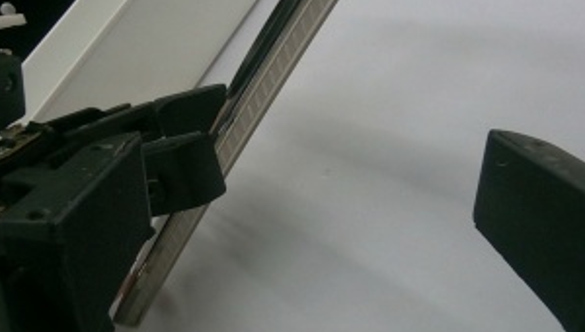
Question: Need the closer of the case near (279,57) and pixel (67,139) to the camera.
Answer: The case near (279,57) is closer.

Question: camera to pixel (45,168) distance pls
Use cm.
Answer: Somewhere near 17 cm.

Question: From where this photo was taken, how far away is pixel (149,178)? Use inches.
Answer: Around 5 in.

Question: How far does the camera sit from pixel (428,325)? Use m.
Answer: I'd say 0.19 m.

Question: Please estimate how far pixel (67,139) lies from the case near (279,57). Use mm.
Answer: About 111 mm.

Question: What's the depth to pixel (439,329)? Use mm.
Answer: Approximately 183 mm.

